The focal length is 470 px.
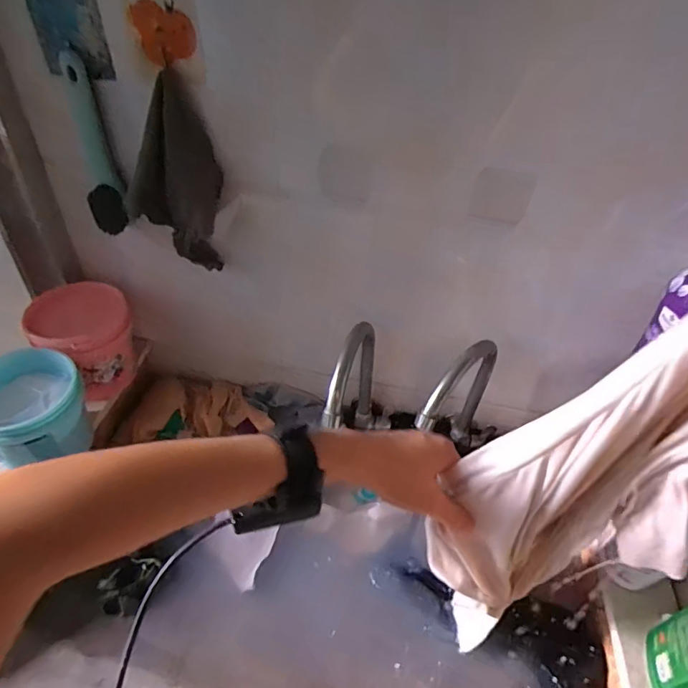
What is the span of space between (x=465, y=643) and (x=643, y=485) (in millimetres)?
327

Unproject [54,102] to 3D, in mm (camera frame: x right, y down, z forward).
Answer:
(-355, -296, 581)

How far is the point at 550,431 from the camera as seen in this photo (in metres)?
0.320

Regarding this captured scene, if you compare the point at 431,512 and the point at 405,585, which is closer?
the point at 431,512

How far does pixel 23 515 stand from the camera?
229 millimetres

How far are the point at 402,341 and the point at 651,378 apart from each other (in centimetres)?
40.4

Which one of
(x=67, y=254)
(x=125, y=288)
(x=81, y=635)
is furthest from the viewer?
(x=125, y=288)

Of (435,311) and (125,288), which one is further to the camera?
(125,288)

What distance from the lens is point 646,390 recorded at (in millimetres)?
269

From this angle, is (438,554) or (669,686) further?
(669,686)

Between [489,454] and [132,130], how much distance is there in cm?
50.2

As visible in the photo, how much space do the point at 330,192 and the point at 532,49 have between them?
242 mm

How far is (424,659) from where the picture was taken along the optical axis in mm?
534

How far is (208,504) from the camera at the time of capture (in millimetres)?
302

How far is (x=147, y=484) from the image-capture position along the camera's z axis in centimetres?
26.8

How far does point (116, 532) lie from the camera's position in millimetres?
258

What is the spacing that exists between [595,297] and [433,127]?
0.283 meters

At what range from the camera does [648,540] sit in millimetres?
357

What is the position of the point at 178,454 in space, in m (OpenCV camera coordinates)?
(-0.098, 0.065, 0.281)

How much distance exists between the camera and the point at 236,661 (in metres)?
0.517

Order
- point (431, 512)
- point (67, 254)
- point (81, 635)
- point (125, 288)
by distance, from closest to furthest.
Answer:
point (431, 512)
point (81, 635)
point (67, 254)
point (125, 288)

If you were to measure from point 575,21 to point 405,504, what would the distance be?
0.462 meters

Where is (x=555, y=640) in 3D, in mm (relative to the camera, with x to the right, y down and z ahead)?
(242, 340, 543)
